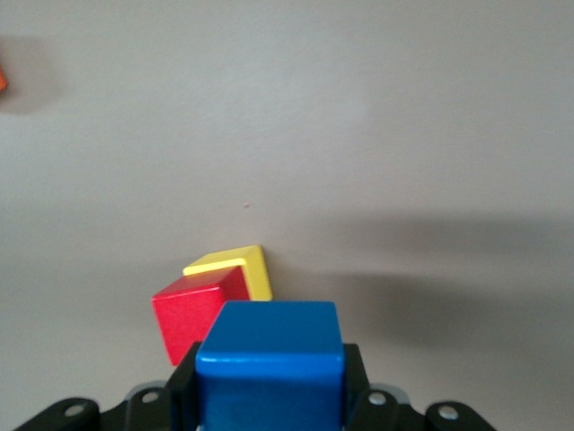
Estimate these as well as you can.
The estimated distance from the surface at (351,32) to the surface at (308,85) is 2in.
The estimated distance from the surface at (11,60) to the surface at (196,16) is 7in.
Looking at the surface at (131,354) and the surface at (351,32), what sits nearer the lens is the surface at (351,32).
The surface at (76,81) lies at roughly 14in from the camera.
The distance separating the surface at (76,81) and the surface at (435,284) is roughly 14in.
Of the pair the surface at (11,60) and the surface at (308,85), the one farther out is the surface at (11,60).
